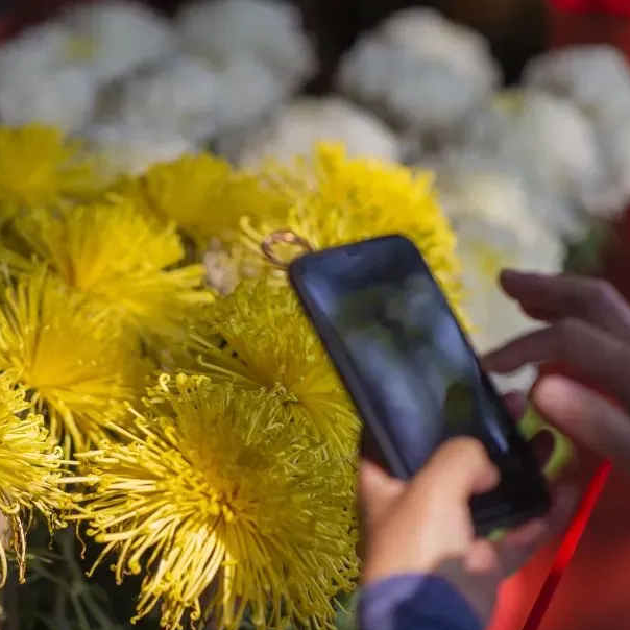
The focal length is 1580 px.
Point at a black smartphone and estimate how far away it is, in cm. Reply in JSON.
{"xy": [414, 370], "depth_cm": 65.5}
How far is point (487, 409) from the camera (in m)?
0.673
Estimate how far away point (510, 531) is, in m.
0.656
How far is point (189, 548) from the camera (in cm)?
65.5
